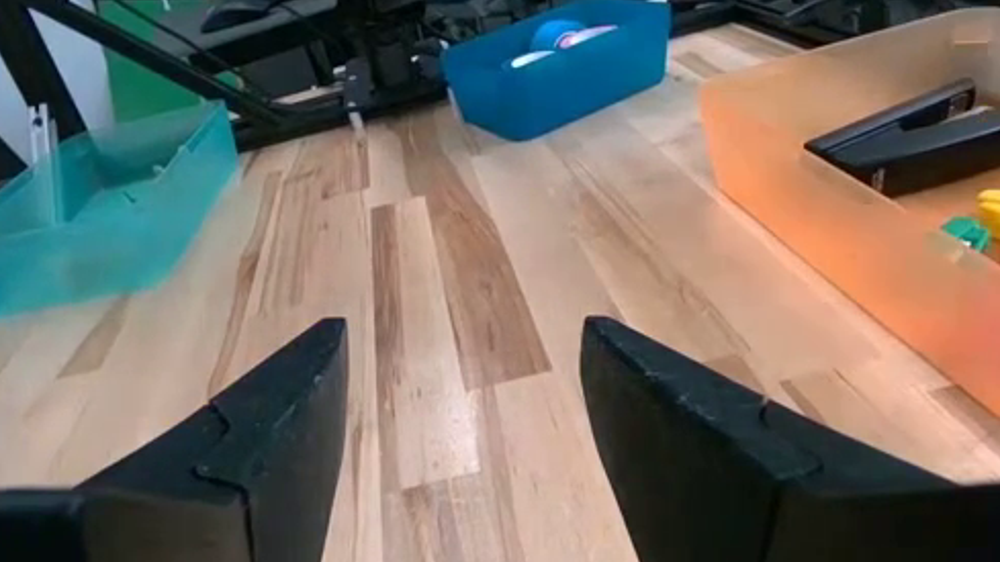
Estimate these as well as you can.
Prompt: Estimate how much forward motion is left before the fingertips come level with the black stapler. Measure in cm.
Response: 26.2 cm

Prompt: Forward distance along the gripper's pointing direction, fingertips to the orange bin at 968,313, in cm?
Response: 11.6 cm

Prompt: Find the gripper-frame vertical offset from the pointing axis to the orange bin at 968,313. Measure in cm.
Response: 5.6 cm down

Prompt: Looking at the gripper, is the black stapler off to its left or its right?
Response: right

